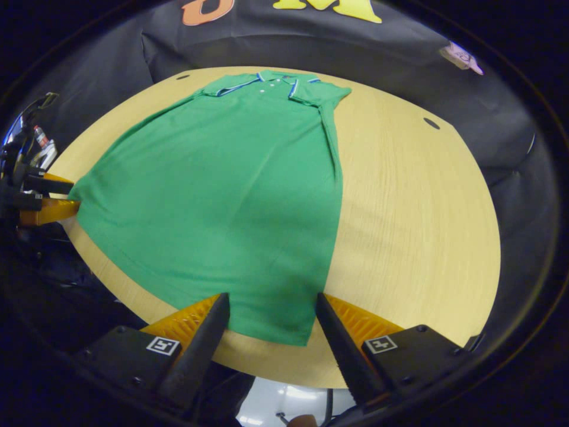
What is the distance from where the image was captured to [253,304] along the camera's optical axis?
0.128 meters

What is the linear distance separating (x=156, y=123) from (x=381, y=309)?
0.438m

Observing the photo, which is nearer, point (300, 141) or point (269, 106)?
point (300, 141)

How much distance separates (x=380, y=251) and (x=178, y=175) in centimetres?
22.9

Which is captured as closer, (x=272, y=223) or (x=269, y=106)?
(x=272, y=223)

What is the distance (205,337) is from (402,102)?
0.706m

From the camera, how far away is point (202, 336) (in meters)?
0.073

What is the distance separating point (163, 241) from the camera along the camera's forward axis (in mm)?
149

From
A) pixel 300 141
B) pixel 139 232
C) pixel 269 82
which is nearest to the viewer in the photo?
pixel 139 232

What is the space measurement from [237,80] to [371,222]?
18.93 inches

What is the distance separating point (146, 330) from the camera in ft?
0.209

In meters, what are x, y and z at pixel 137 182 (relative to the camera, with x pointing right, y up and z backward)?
(-0.181, 0.046, -0.182)

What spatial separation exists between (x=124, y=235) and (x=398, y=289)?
27.7cm

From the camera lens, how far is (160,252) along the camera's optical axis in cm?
14.3

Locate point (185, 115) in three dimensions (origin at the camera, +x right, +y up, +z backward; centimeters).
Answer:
(-17.2, 20.2, -26.3)

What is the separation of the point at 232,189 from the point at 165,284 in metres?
0.121

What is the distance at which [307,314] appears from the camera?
0.411ft

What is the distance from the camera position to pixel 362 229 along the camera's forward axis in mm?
166

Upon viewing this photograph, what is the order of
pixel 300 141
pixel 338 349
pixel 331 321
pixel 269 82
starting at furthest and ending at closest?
pixel 269 82 > pixel 300 141 > pixel 331 321 > pixel 338 349

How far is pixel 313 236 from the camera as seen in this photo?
0.522 ft

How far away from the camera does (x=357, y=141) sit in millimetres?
240

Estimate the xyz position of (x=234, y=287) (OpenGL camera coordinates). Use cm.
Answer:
(-3.8, -6.6, -13.4)

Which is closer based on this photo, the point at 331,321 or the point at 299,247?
the point at 331,321
